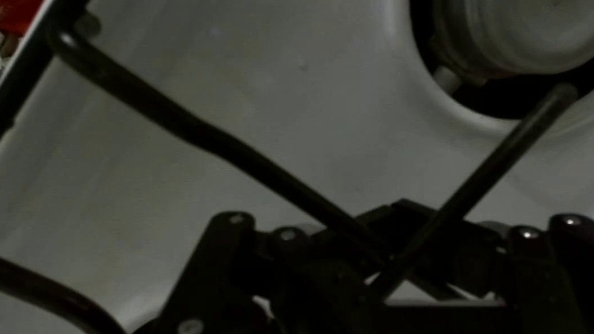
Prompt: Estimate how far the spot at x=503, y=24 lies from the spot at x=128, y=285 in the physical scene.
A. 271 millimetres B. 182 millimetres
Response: B.

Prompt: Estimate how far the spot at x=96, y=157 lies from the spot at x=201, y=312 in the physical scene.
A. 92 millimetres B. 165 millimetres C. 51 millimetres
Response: A.

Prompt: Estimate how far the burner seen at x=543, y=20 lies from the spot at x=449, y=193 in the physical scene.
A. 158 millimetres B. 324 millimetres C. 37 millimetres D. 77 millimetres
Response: D.

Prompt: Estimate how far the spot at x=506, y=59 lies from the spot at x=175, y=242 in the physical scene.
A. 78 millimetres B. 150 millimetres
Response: B.

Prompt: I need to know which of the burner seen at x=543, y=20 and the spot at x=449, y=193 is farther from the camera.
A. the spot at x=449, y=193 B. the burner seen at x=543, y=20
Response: A.

